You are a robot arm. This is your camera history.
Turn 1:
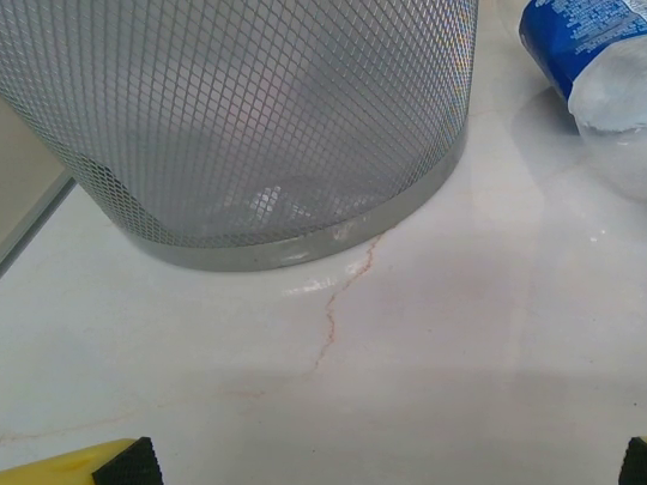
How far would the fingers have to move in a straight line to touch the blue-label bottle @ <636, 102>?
0.173 m
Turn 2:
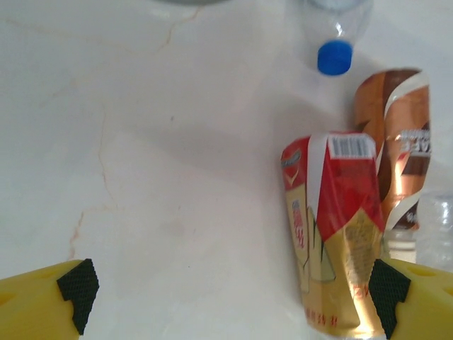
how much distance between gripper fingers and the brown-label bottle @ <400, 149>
0.202 m
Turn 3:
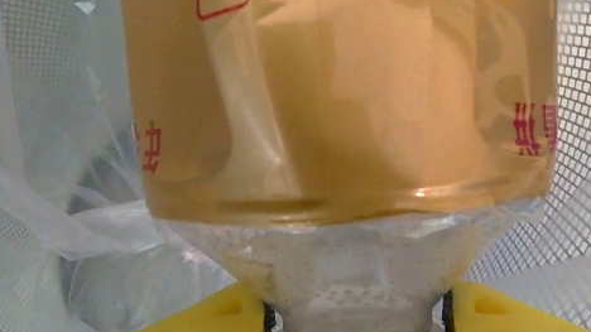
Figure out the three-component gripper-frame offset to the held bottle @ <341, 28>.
left by 0.003 m; up by 0.056 m; back by 0.008 m
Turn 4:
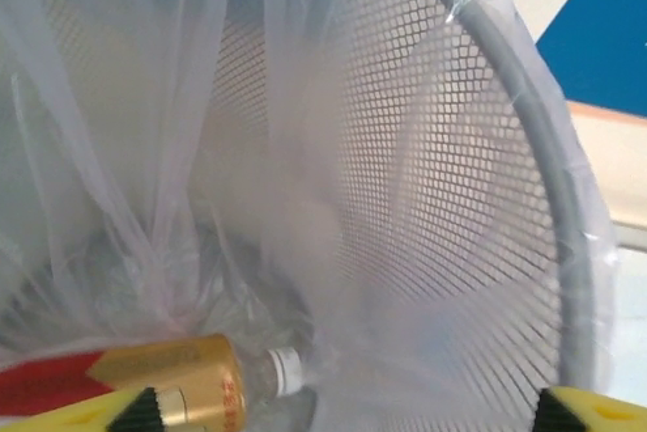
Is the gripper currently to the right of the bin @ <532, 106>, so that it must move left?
no
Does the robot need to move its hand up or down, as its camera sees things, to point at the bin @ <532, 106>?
up
